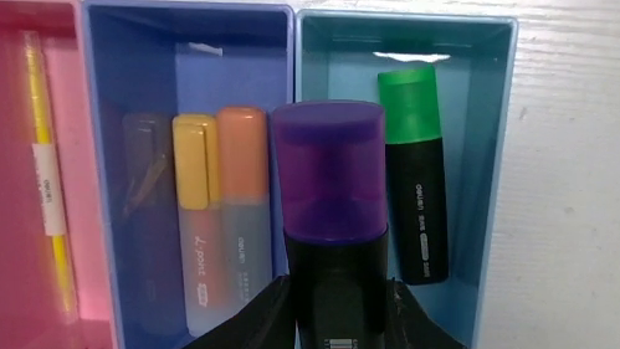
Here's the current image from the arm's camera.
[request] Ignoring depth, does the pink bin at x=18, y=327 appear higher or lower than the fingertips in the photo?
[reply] Lower
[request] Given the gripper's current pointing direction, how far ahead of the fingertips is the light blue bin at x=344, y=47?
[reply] 0.128 m
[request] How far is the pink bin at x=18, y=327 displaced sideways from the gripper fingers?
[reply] Left: 0.165 m
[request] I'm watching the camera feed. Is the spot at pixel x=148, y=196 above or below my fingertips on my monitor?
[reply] Above
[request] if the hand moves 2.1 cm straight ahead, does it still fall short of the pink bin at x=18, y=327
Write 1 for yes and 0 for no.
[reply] 1
